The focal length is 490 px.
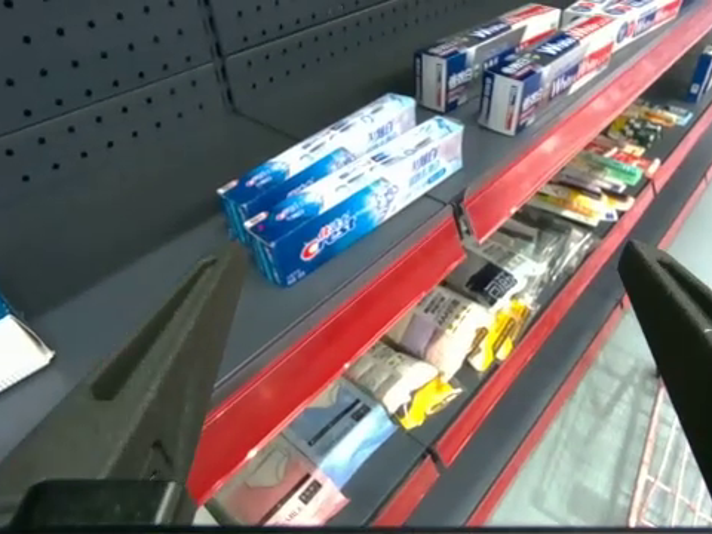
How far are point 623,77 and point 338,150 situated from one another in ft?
1.310

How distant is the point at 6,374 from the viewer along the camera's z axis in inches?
11.75

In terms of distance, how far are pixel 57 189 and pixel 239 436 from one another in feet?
1.098

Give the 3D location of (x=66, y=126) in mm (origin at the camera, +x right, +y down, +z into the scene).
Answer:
(-262, -127, 470)

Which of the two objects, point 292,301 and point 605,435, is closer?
point 292,301

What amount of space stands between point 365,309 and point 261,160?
0.218 meters

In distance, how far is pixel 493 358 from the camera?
2.508 feet

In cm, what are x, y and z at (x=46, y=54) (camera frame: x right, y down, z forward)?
(-26.2, -18.1, 44.3)

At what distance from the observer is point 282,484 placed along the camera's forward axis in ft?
2.054

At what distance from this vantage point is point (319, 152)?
1.280ft

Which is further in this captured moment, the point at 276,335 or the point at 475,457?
the point at 475,457

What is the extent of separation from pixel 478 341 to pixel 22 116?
0.622 m

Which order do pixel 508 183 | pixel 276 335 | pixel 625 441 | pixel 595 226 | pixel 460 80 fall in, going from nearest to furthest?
1. pixel 276 335
2. pixel 508 183
3. pixel 460 80
4. pixel 595 226
5. pixel 625 441

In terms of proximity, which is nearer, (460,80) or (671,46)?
(460,80)

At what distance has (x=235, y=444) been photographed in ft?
0.933

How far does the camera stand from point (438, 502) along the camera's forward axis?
991 mm

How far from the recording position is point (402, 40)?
70.7cm

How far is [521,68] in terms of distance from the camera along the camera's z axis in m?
0.443

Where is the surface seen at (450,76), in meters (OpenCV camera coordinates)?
(0.095, -0.191, 0.489)

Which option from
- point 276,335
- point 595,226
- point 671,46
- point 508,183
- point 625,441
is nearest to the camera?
point 276,335

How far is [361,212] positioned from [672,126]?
1311mm

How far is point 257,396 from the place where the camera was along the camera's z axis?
290mm

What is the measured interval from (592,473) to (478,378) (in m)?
0.621
